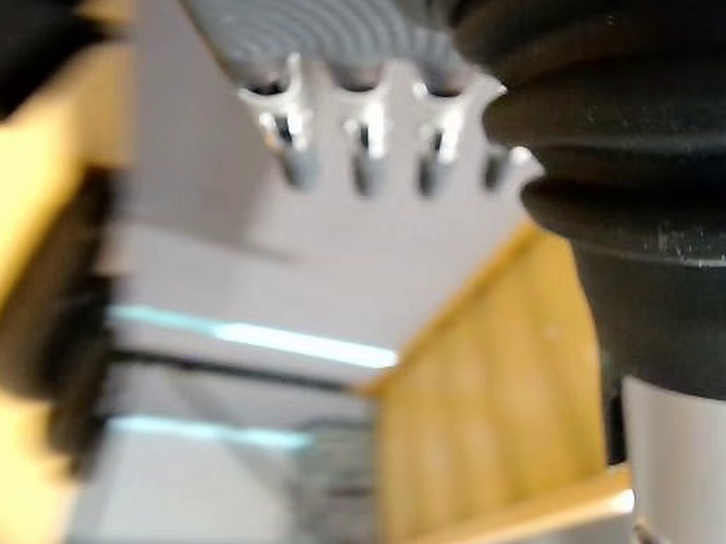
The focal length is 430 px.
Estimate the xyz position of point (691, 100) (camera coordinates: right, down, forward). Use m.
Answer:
(0.037, -0.019, 0.047)

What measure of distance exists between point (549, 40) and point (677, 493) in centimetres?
8.4

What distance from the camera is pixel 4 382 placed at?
1.267 ft

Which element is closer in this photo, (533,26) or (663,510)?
(533,26)

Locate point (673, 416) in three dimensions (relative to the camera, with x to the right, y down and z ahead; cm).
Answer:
(5.4, 2.5, 7.1)

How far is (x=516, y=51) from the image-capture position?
2.55 inches

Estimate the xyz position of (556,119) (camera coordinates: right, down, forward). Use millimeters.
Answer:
(28, -22, 60)

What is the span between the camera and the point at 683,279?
0.060m

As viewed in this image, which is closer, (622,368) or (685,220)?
(685,220)

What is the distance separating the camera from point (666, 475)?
0.252ft

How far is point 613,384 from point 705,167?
0.154ft

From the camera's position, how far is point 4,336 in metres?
0.367

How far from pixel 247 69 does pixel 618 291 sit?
0.098m

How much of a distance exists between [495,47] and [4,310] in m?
0.448

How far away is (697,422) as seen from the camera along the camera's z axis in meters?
0.067

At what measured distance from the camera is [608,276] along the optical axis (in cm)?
6.9

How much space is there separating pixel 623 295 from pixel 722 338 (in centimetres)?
1.4

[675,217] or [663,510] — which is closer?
[675,217]

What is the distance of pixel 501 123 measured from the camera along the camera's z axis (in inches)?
2.92

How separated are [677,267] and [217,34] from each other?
0.099m

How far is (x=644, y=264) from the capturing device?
6.2 cm
